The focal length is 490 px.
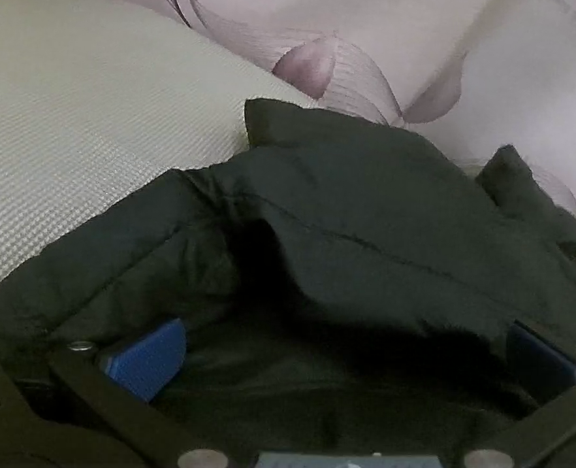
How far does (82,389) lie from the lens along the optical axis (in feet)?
0.267

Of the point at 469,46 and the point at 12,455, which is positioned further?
the point at 469,46

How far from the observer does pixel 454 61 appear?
421mm

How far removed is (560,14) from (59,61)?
1.364ft

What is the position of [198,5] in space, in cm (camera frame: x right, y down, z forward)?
(-10.0, -23.7, 46.6)

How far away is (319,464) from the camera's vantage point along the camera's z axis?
0.063 m

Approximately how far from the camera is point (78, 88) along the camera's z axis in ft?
0.921

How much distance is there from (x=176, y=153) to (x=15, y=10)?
0.208 m

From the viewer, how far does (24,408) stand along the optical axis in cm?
7.1

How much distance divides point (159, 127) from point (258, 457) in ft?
0.850

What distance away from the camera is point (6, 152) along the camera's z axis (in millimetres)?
202

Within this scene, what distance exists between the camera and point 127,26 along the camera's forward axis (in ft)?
1.311

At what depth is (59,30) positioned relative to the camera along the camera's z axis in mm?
329

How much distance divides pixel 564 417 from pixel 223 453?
55 millimetres

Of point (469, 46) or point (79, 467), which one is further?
point (469, 46)

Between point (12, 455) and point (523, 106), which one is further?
point (523, 106)

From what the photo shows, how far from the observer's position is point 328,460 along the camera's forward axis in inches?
2.50

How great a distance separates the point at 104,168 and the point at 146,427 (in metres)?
0.188

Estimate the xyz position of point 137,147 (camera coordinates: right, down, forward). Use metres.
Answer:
(-0.086, -0.048, 0.263)

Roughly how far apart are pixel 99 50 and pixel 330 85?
0.238m

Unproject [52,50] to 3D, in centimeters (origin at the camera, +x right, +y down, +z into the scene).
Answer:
(-17.3, -12.6, 30.1)
